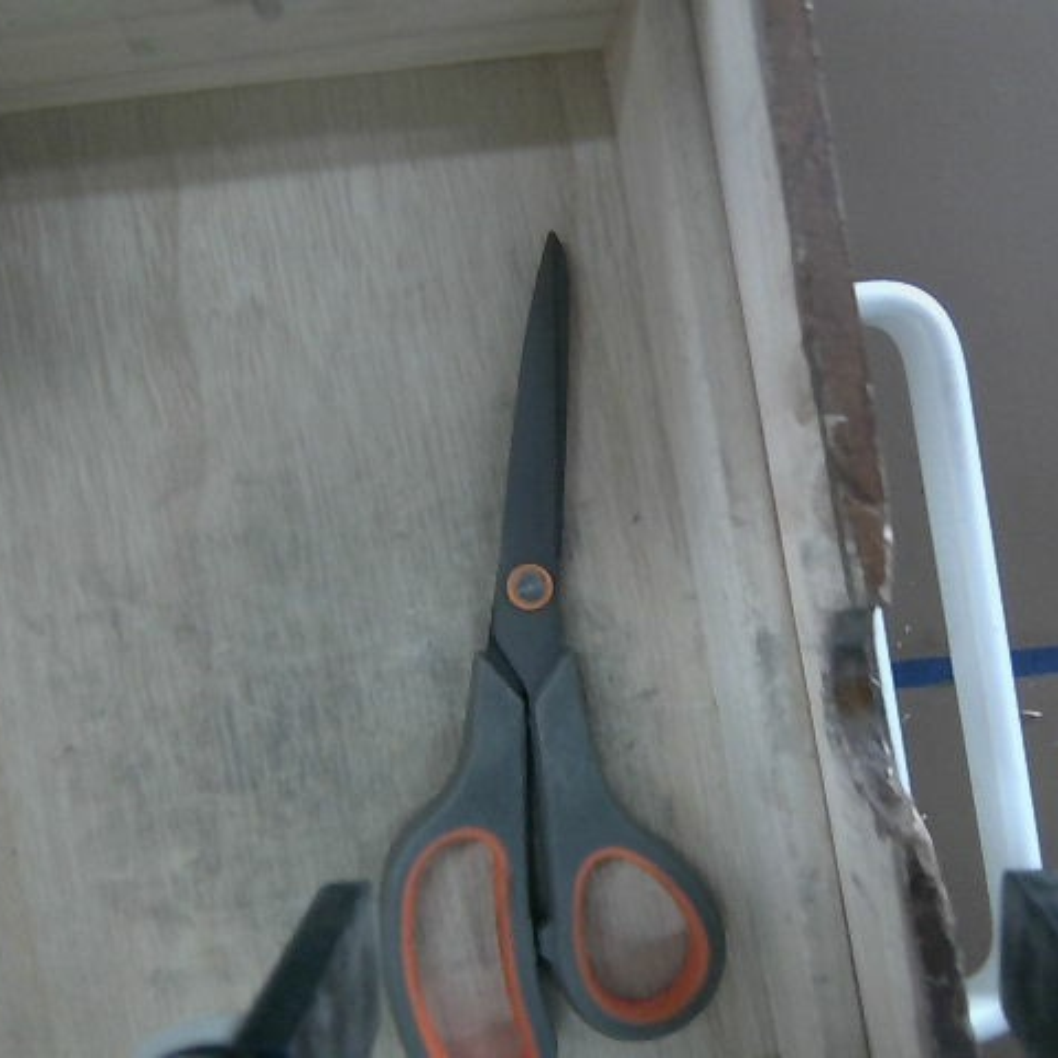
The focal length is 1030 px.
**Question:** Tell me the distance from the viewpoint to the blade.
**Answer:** 228 millimetres from the camera.

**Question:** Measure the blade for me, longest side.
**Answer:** I'd say 91 millimetres.

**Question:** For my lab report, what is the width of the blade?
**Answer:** 12 millimetres or so.

